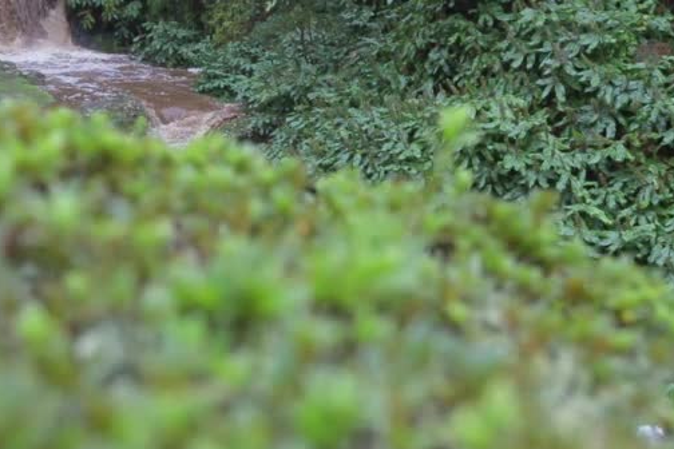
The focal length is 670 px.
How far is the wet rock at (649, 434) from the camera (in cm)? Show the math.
Endpoints: (637, 432), (665, 434)
Actual size ~ 5.5 cm
Size in the image = sqrt((665 - 637)**2 + (434 - 432)**2) = 28 px
Distance = focal length * actual size / size in the image = 670 * 5.5 / 28 = 131.6 cm
